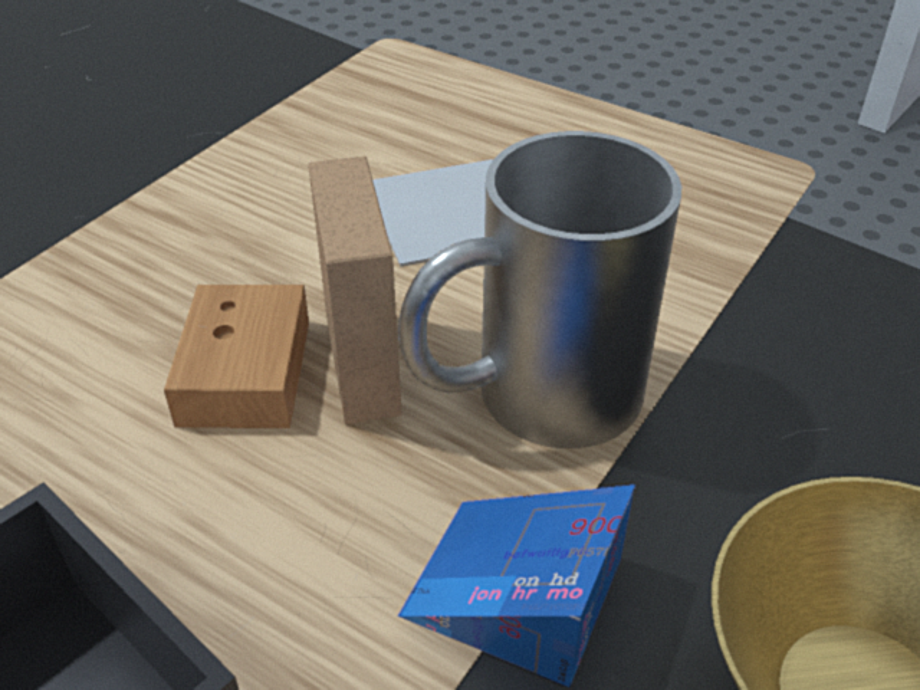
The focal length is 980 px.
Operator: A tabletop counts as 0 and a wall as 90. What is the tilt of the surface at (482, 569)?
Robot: approximately 34°
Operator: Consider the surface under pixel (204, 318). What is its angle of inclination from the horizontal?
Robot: approximately 0°
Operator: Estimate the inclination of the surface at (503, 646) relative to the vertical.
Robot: approximately 0°
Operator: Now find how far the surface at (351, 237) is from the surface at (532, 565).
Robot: approximately 13 cm
